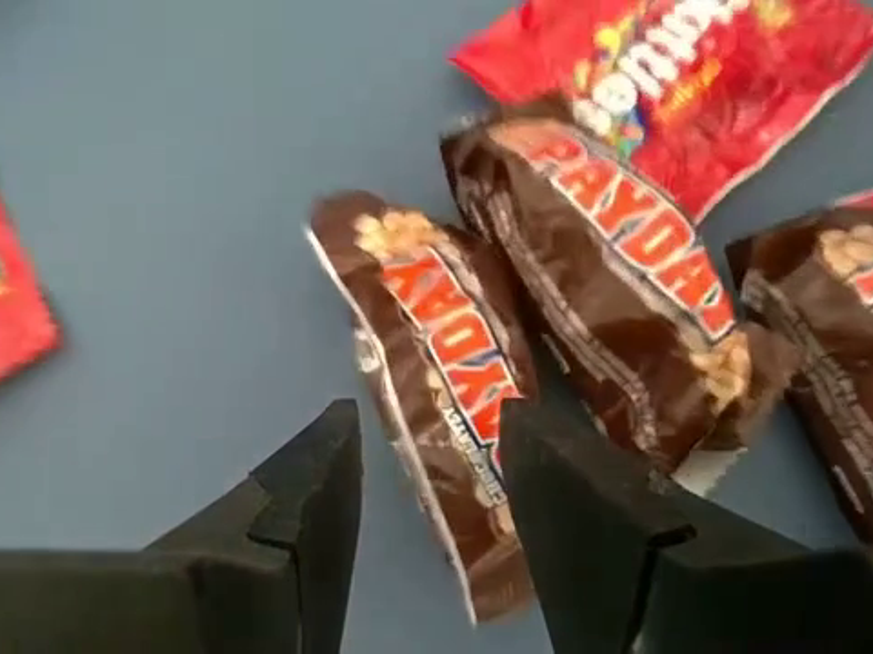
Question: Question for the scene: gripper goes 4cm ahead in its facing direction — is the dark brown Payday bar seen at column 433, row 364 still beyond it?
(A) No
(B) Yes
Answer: A

